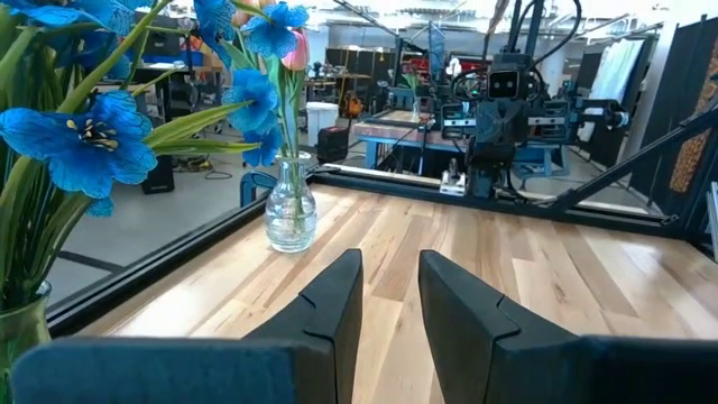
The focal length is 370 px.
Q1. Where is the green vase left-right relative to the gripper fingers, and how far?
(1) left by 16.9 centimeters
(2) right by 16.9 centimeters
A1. 1

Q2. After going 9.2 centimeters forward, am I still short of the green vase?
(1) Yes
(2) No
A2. 2

